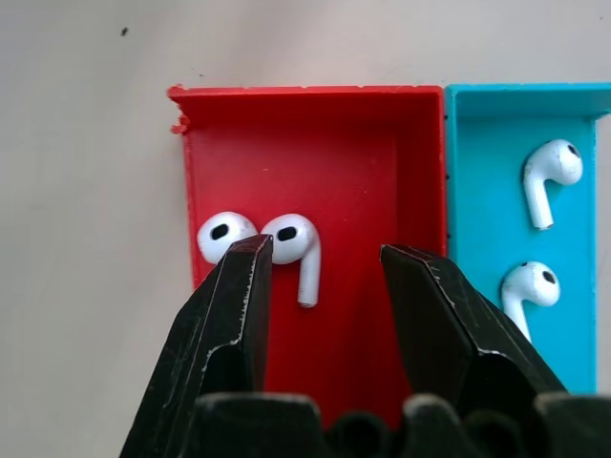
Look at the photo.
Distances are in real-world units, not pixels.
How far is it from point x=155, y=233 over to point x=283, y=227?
1.6in.
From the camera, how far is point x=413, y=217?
4.5in.
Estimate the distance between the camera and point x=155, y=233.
4.7in.
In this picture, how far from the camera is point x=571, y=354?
5.3in.
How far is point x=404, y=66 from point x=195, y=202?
3.3in.
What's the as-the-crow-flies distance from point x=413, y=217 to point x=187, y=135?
3.0in.
